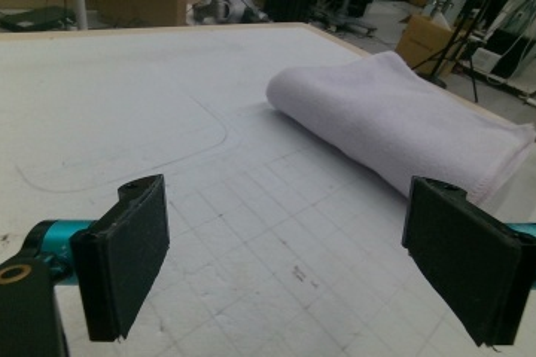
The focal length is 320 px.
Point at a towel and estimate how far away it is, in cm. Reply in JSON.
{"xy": [402, 128], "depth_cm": 23.0}
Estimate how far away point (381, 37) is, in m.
3.277
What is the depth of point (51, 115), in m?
0.234
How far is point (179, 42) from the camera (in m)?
0.391
